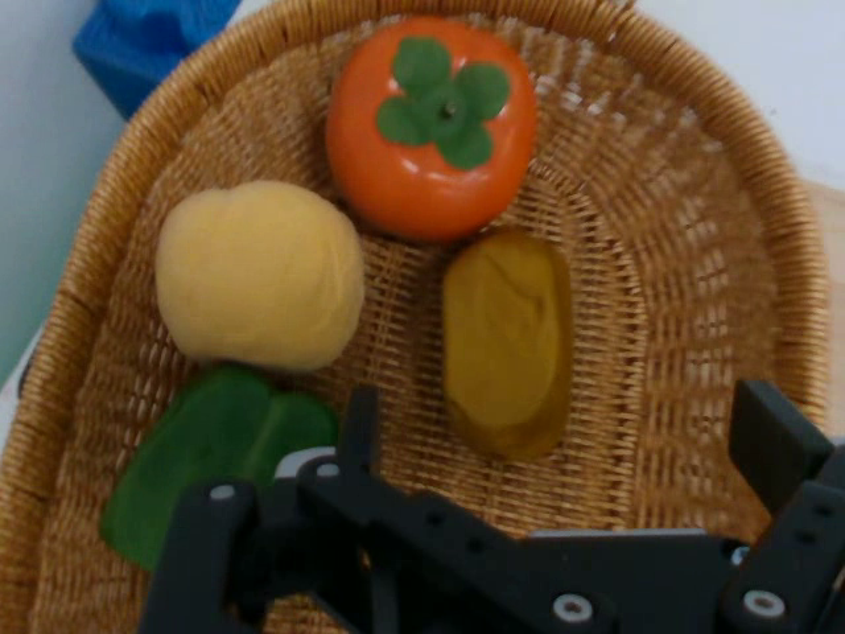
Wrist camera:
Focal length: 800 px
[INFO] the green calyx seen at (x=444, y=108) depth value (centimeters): 30.6
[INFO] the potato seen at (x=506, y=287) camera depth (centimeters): 29.5
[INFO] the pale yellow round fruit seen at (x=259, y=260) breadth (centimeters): 7.6
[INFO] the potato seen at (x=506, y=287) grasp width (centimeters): 4.8
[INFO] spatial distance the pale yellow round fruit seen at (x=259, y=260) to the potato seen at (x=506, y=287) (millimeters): 90
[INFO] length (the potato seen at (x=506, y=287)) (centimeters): 8.8
